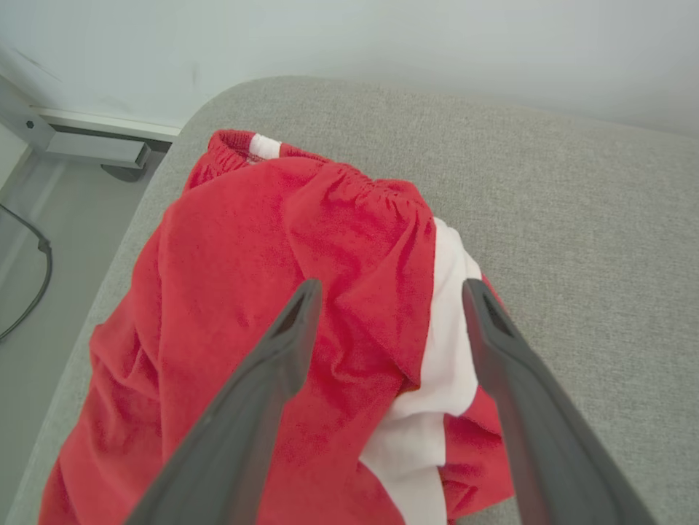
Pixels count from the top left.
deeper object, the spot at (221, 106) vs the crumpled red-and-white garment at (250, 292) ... the spot at (221, 106)
